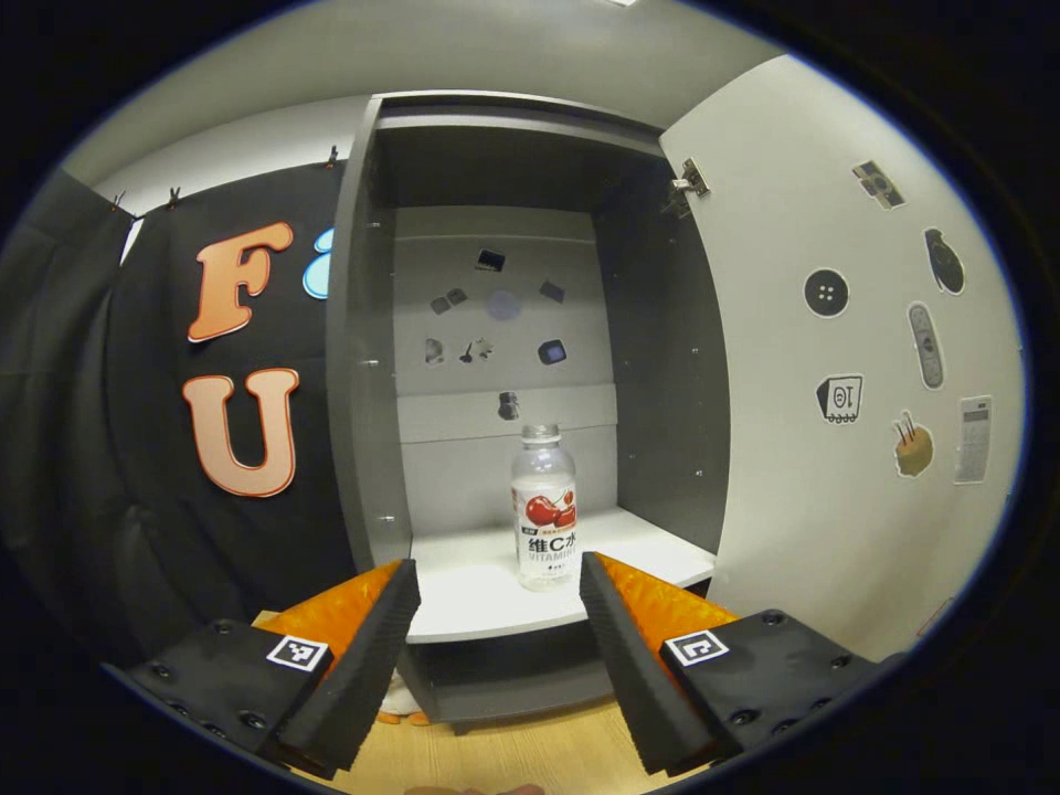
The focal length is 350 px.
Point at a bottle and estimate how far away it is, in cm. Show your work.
Location: (542, 467)
Edges: (512, 509), (575, 506)
Size in pixels = √((575 - 512)² + (509 - 506)²) = 63 px
True size ≈ 6.2 cm
Distance from the camera = focal length · true size / size in pixels = 350 · 6.2 / 63 = 34.4 cm
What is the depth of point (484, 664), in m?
0.367
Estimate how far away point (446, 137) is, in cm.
28.4
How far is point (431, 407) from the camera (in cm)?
51.6
